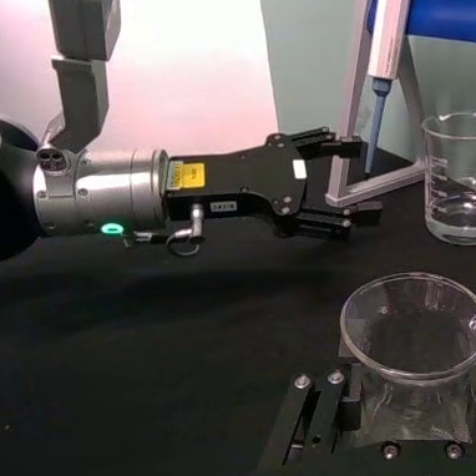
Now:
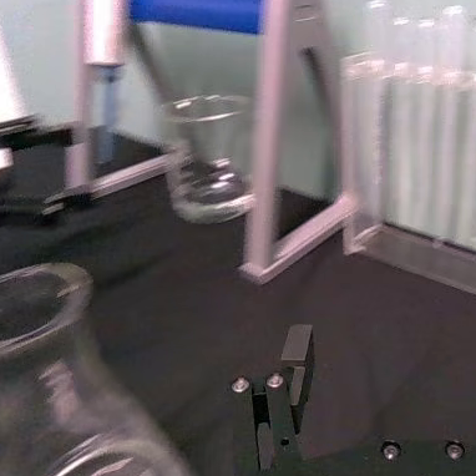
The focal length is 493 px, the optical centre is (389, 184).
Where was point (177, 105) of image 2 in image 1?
[437, 120]
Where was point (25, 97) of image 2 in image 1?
[283, 104]
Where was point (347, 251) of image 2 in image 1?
out of view
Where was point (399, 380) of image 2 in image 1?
out of view
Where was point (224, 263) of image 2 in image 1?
out of view
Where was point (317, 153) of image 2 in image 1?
out of view
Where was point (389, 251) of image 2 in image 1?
out of view
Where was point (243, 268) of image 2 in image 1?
out of view
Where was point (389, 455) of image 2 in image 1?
on the gripper
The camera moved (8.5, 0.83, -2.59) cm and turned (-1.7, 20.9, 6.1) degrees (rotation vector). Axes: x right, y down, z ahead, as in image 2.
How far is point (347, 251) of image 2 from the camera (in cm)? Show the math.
Same point in image 1: out of view, so can't triangulate
Estimated depth ≈ 47.6 cm
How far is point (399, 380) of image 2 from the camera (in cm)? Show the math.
Same point in image 1: out of view, so can't triangulate
Estimated depth ≈ 33.4 cm
